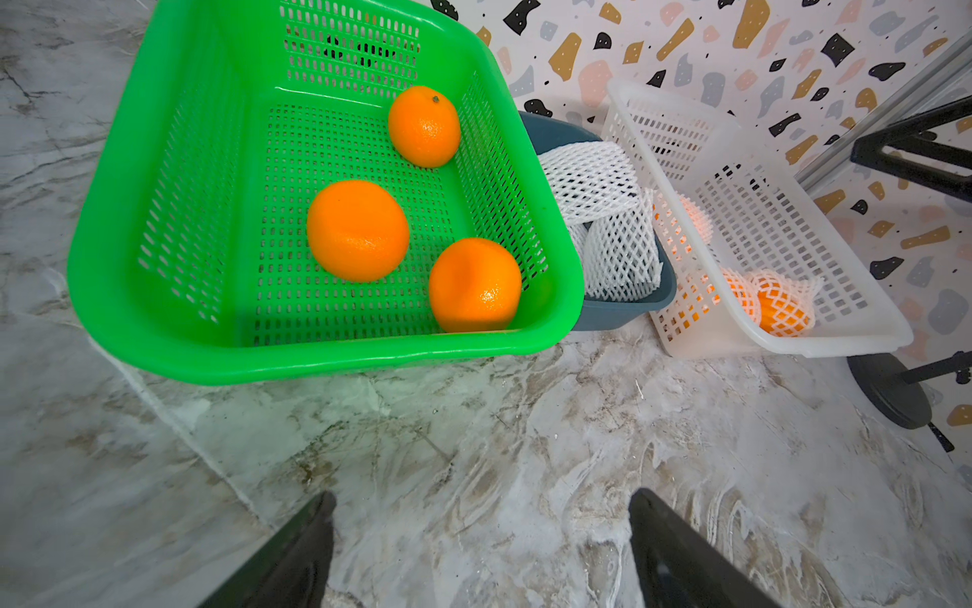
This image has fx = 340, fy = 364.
Jaw opening for the bare orange at (x=356, y=218)? I need it in centimetres.
Answer:
To fit around the bare orange at (x=356, y=218), the fingers should spread 7.0 centimeters.
